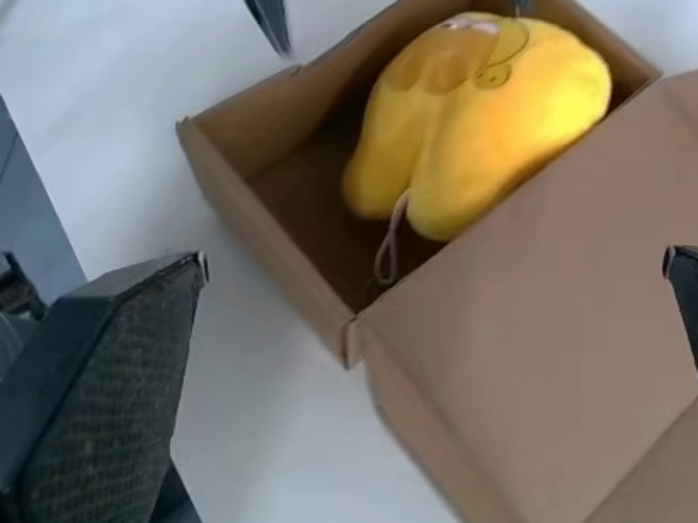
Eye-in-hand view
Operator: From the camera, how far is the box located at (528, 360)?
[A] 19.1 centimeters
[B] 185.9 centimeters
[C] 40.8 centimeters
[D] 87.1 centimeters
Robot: A
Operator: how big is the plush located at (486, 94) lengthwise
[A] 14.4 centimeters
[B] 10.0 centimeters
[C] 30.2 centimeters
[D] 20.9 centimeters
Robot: B
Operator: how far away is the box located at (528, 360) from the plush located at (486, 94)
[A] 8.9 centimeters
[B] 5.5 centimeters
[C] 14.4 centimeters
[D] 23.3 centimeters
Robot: A
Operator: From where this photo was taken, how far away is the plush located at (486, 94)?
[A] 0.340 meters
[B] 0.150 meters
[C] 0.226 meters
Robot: C
